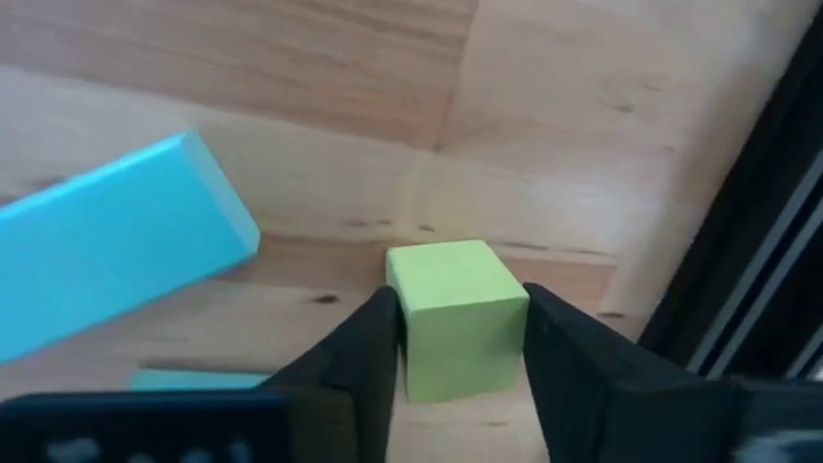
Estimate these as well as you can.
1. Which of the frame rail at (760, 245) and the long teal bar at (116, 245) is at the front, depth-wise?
The nearer to the camera, of the frame rail at (760, 245) and the long teal bar at (116, 245), is the long teal bar.
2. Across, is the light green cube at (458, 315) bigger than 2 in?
Nope
